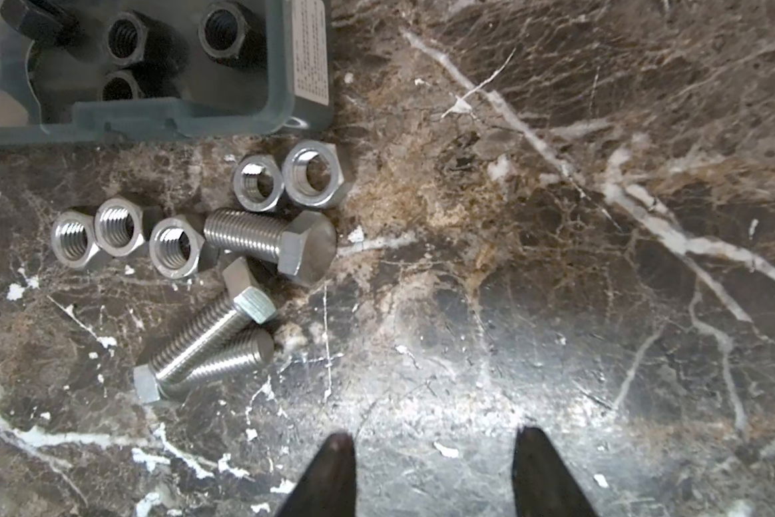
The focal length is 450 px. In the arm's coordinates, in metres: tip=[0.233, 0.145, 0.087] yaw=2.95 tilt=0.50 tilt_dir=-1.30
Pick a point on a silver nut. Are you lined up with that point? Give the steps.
Silver nut: pixel (310, 150)
Going straight down, the gripper lands at: (481, 335)
Gap right in the picture ≈ -0.064 m
Gap up in the picture ≈ 0.065 m
Picture right, in the arm's axes = (cos(yaw), sin(yaw)) = (cos(2.95), sin(2.95)) = (-0.982, 0.190)
Picture up, in the arm's axes = (-sin(yaw), cos(yaw)) = (-0.190, -0.982)
Move = gap right * picture right + gap up * picture up = -0.064 * (-0.982, 0.190) + 0.065 * (-0.190, -0.982) = (0.050, -0.076) m
New position = tip + move = (0.233, 0.145) + (0.050, -0.076) = (0.283, 0.069) m
Length of the move = sqrt(0.050^2 + (-0.076)^2) = 0.091 m
Lined up (within 0.02 m)? 0.091 >= 0.02, so no
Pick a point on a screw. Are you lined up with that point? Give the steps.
Screw: pixel (297, 245)
Going straight down, the gripper lands at: (481, 335)
Gap right in the picture ≈ -0.063 m
Gap up in the picture ≈ 0.034 m
Picture right, in the arm's axes = (cos(yaw), sin(yaw)) = (cos(2.95), sin(2.95)) = (-0.982, 0.190)
Picture up, in the arm's axes = (-sin(yaw), cos(yaw)) = (-0.190, -0.982)
Move = gap right * picture right + gap up * picture up = -0.063 * (-0.982, 0.190) + 0.034 * (-0.190, -0.982) = (0.055, -0.045) m
New position = tip + move = (0.233, 0.145) + (0.055, -0.045) = (0.288, 0.100) m
Length of the move = sqrt(0.055^2 + (-0.045)^2) = 0.071 m
Lined up (within 0.02 m)? 0.071 >= 0.02, so no
